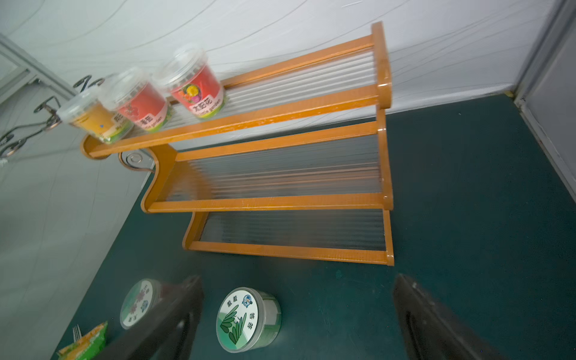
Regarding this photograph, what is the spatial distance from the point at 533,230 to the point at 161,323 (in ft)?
1.686

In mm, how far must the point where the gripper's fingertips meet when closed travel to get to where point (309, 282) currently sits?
345

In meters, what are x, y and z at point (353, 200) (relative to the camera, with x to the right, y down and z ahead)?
(0.086, 0.035, 0.297)

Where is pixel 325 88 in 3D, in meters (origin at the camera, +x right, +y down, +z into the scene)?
(0.035, -0.094, 0.236)

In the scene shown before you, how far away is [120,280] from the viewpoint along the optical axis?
0.569m

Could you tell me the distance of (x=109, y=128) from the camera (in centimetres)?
32.9

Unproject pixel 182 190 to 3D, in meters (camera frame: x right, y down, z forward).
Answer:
(-0.245, 0.031, 0.439)

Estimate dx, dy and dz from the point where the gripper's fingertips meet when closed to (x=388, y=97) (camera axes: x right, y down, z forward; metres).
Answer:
(0.088, -0.119, 0.097)

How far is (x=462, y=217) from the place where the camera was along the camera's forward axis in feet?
1.229

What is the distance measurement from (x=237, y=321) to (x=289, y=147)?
300mm

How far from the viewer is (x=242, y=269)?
0.464 metres

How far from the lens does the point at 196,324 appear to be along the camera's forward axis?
0.096 meters

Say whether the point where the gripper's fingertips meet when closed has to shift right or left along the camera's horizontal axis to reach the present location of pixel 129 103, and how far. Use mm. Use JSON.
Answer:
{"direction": "left", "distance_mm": 227}

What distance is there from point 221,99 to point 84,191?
0.696m

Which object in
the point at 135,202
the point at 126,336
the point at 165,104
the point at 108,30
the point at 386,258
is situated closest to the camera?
the point at 126,336

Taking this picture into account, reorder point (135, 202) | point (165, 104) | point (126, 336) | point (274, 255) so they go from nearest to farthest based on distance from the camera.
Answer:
point (126, 336) → point (165, 104) → point (274, 255) → point (135, 202)

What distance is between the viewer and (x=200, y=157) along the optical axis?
19.01 inches

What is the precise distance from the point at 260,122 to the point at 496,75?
0.548m

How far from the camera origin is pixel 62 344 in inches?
20.66

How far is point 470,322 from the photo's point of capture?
0.986ft

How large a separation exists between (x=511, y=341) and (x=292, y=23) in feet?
2.068

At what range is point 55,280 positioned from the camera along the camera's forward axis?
0.574 metres

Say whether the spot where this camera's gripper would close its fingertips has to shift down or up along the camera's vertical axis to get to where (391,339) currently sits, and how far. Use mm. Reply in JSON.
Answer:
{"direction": "down", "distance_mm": 193}

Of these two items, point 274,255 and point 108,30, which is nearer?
point 274,255

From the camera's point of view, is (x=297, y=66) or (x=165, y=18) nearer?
(x=297, y=66)

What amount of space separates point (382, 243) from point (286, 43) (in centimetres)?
46.6

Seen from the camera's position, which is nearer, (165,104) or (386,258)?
(165,104)
